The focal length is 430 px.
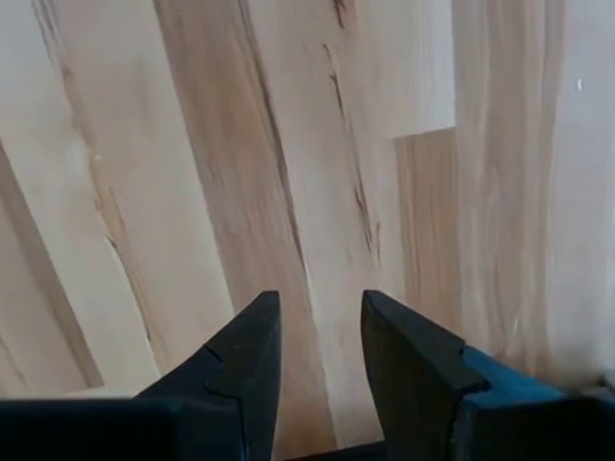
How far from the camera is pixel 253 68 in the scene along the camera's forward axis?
202 mm

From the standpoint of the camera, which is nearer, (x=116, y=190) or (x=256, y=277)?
(x=116, y=190)

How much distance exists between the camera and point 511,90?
0.219 metres

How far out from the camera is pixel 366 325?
0.327 feet

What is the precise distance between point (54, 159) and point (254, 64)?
108mm

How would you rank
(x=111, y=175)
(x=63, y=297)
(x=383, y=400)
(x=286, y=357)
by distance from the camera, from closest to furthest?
1. (x=383, y=400)
2. (x=111, y=175)
3. (x=63, y=297)
4. (x=286, y=357)

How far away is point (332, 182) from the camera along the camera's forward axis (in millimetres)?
226

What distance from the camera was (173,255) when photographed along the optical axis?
23.1cm

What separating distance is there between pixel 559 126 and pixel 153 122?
0.205 metres

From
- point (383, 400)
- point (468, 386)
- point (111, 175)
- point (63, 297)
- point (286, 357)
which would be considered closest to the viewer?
point (468, 386)

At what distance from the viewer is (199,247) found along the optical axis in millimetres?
231

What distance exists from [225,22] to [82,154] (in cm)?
9.3

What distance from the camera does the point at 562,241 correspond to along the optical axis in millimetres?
254

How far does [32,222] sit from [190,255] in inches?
3.21

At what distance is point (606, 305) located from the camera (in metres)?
0.274

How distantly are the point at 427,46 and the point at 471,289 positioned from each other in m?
0.138

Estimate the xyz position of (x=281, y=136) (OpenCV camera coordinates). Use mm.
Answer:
(-13, -46, 215)

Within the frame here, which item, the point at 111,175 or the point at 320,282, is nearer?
the point at 111,175

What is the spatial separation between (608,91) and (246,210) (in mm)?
193

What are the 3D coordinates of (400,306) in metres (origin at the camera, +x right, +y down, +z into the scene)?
(0.020, 0.017, 0.096)

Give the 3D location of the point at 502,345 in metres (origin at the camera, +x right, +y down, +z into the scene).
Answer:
(0.121, 0.072, 0.276)

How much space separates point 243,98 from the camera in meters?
0.206

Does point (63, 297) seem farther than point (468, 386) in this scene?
Yes
